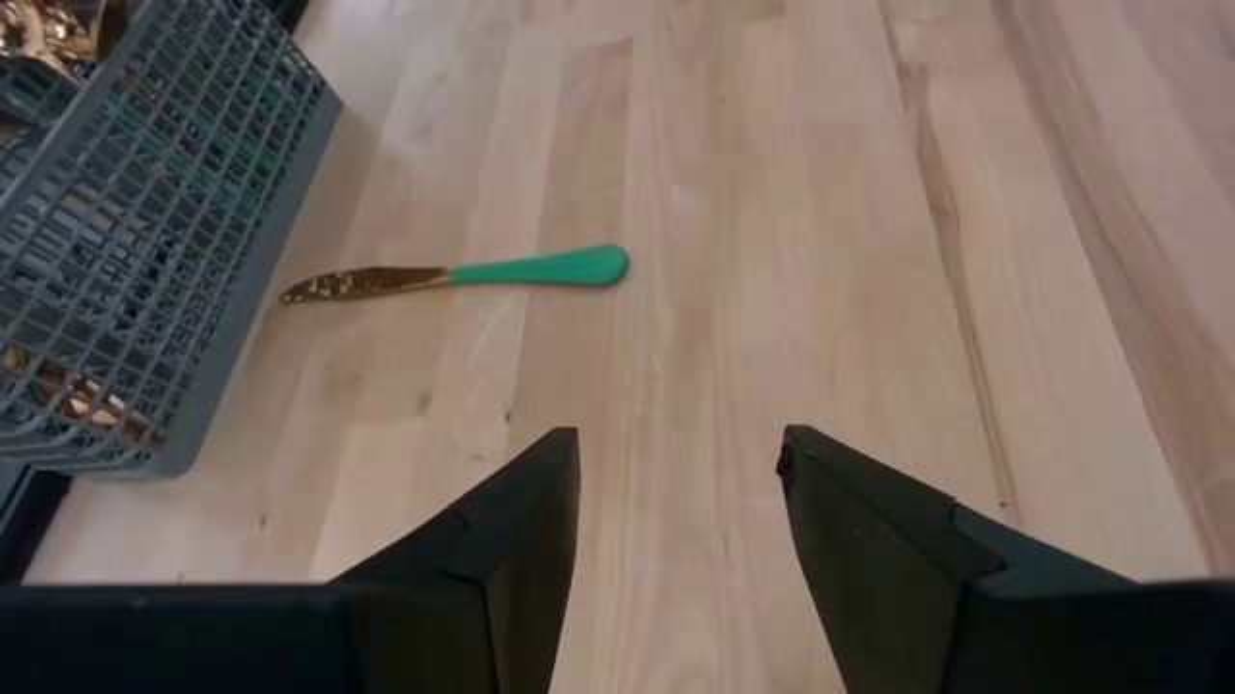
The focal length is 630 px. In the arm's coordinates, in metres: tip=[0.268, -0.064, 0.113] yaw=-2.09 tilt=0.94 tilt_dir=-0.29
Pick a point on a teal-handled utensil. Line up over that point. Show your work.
Teal-handled utensil: at (593, 266)
Spot straight below the gripper: (766, 599)
Offset right in the picture ≈ -0.063 m
Offset up in the picture ≈ 0.155 m
Picture right, in the arm's axes = (cos(yaw), sin(yaw)) = (cos(-2.09), sin(-2.09)) = (-0.496, -0.868)
Picture up, in the arm's axes = (-sin(yaw), cos(yaw)) = (0.868, -0.496)
Move = offset right · picture right + offset up · picture up = -0.063 · (-0.496, -0.868) + 0.155 · (0.868, -0.496) = (0.166, -0.022) m
New position = tip + move = (0.268, -0.064) + (0.166, -0.022) = (0.434, -0.086) m
Distance to move = √(0.166² + (-0.022)²) = 0.167 m
Lined up before the move (within 0.02 m)? 0.167 ≥ 0.02, so no
